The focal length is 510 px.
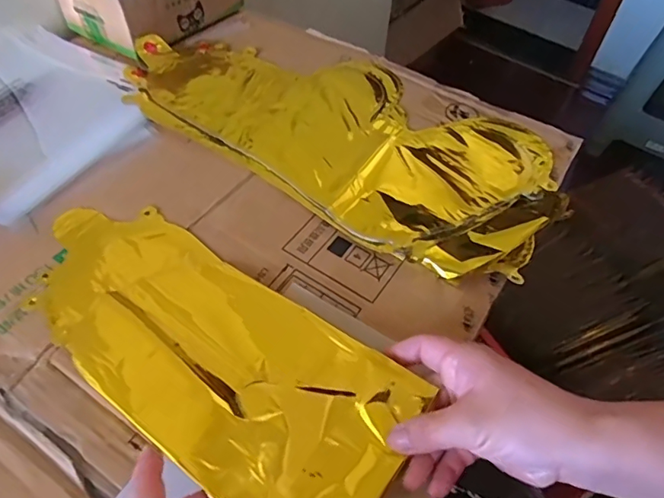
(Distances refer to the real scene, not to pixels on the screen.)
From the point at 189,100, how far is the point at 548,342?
53.7cm

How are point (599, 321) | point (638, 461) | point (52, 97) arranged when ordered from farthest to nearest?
point (599, 321)
point (52, 97)
point (638, 461)

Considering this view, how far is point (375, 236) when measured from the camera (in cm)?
43.3

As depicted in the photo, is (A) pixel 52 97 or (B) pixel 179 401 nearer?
(B) pixel 179 401

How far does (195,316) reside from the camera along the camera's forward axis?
1.243ft

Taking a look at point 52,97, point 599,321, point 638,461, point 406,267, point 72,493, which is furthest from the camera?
point 599,321

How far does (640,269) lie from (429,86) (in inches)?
16.87

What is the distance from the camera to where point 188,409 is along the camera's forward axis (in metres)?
0.331

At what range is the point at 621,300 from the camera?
70.8cm

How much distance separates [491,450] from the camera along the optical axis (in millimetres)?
282

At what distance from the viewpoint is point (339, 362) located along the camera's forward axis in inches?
13.69

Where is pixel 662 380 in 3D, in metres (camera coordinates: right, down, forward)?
(0.427, 0.170, 0.647)

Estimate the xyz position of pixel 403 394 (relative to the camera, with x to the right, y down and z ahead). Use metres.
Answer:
(0.047, 0.094, 0.330)

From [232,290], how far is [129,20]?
36.4 cm

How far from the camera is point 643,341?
67.9 cm

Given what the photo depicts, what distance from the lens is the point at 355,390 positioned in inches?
13.26

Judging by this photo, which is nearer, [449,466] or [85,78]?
[449,466]

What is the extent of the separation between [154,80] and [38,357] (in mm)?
330

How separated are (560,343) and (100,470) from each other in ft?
1.870

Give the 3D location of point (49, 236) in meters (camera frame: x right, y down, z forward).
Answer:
(-0.233, -0.010, 0.428)

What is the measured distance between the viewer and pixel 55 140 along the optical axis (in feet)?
1.659

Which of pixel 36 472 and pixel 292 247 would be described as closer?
pixel 36 472

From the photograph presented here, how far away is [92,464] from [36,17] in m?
0.563
